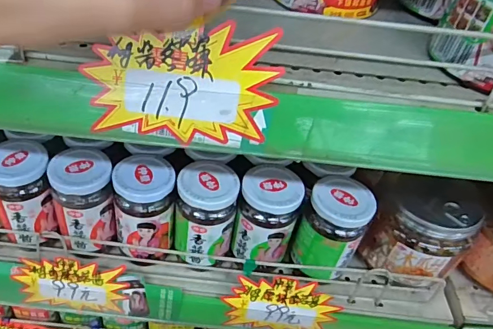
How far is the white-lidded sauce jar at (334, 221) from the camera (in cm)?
43.1
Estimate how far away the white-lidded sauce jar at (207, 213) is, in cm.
43.3
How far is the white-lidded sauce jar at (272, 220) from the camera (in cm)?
43.5
